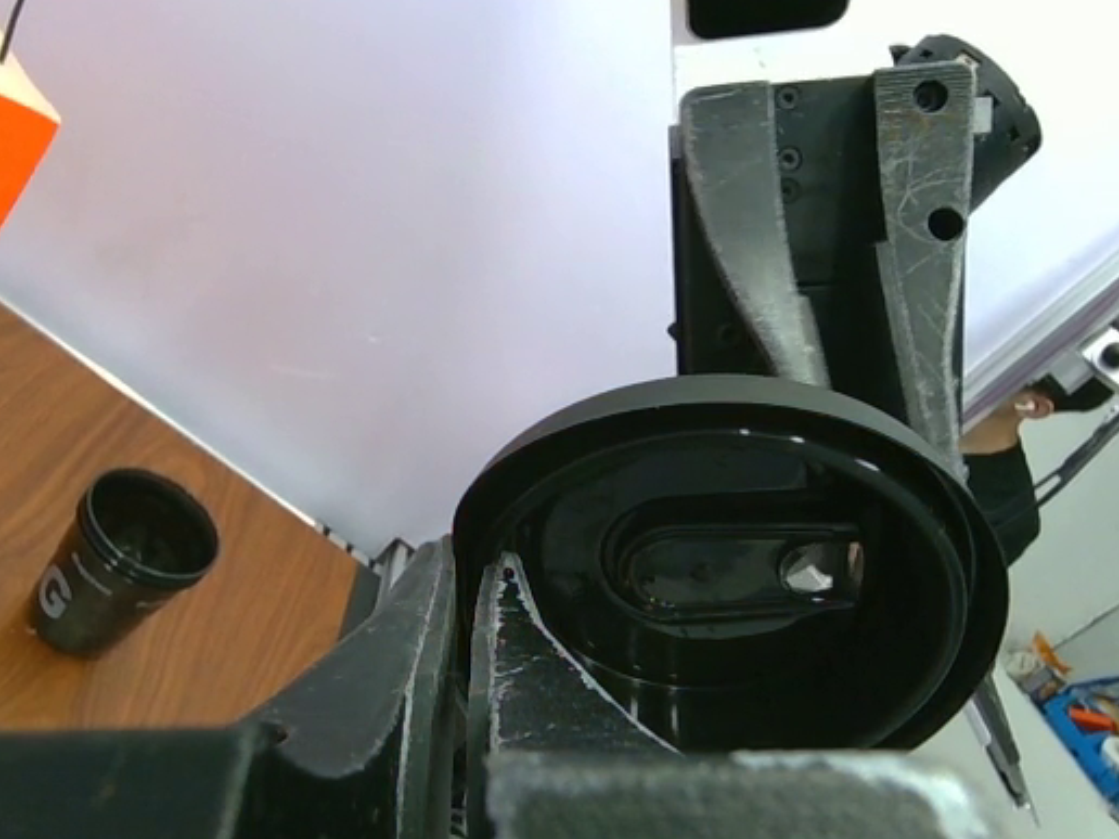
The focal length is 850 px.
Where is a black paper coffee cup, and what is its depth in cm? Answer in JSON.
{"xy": [100, 564], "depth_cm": 48.9}
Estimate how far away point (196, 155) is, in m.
0.737
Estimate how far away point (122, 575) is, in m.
0.491
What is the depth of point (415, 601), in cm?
11.3
